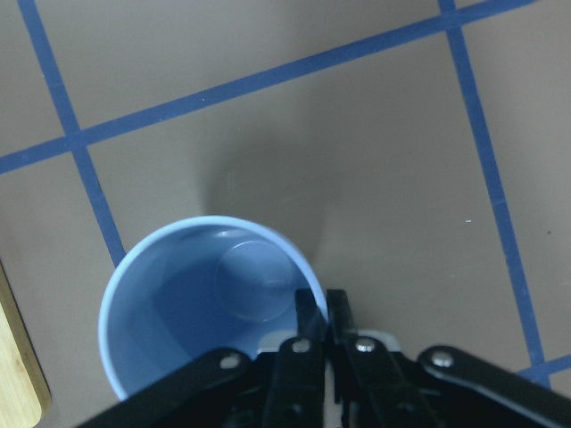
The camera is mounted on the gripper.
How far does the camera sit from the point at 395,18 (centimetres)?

about 24.7cm

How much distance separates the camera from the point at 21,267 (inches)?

about 10.2in

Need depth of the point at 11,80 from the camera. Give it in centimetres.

about 24.4cm

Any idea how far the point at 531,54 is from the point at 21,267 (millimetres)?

about 340mm

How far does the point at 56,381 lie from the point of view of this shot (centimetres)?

about 26.9cm

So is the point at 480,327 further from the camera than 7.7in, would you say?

yes

